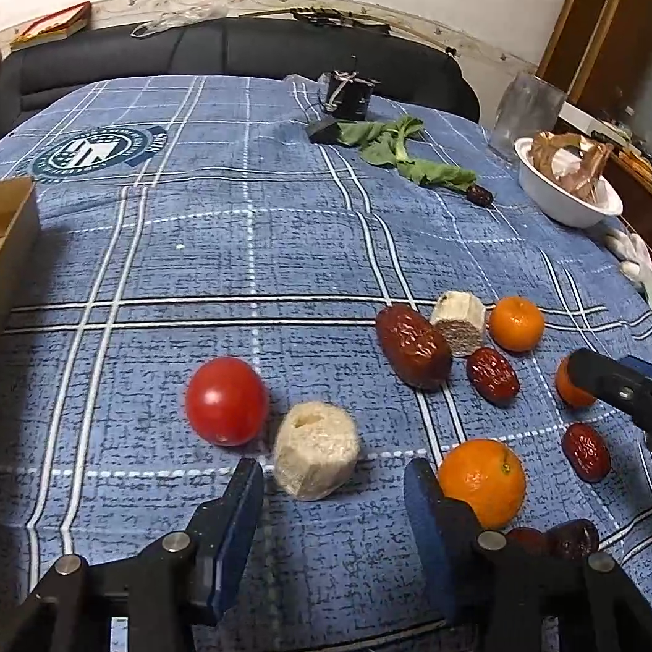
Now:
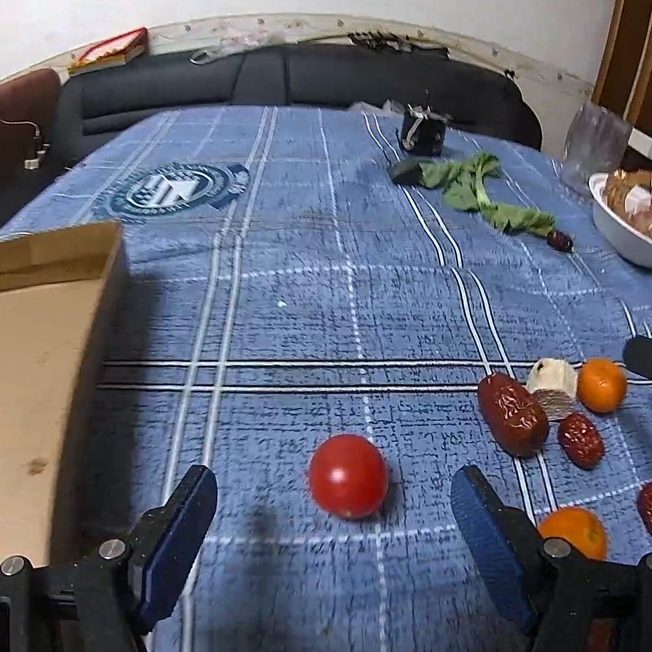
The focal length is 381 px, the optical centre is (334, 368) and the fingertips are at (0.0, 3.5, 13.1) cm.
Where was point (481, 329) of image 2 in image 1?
[384, 268]
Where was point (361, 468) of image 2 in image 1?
[238, 395]
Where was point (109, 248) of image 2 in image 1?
[19, 203]
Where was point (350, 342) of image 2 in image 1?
[244, 279]
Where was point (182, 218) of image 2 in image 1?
[97, 176]
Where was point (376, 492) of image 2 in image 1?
[255, 420]
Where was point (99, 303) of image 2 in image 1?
[0, 254]
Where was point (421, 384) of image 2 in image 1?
[315, 317]
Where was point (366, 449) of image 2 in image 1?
[245, 377]
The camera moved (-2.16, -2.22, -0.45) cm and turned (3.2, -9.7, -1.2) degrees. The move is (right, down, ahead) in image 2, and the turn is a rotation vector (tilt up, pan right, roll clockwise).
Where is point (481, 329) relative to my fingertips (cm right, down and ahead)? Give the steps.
Match in image 1: (384, 268)
Lens distortion: small
With the camera's turn undone = (384, 268) rotated by (-3.2, 9.7, 1.2) degrees = (453, 289)
Disparity in y = 289 - 329 = -40 px
Pixels from centre = 289 - 368 = -79 px
Depth = (focal length * move down - pixels from centre * move ahead) / disparity = (381 * (-2.22) - (-79) * (-0.45)) / (-40) = (-845.82 - 35.55) / (-40) = -881.37 / (-40) = 22.0 cm
Right of the camera: about 9.0 cm
Down from the camera: about -2.4 cm
Offset = (right, down, depth) - fingertips = (9.0, -2.4, 22.0) - (0.0, 3.5, 13.1) = (9.0, -5.9, 8.9) cm
Between the fingers? no
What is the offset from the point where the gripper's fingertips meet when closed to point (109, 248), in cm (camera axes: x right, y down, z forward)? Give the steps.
Match in image 1: (19, 203)
Lens distortion: too large to triangulate
Depth by eye: about 19.1 cm
Right of the camera: about -13.5 cm
Down from the camera: about -7.2 cm
Offset = (right, down, depth) - fingertips = (-13.5, -7.2, 19.1) - (0.0, 3.5, 13.1) = (-13.5, -10.7, 6.0) cm
Between the fingers? no
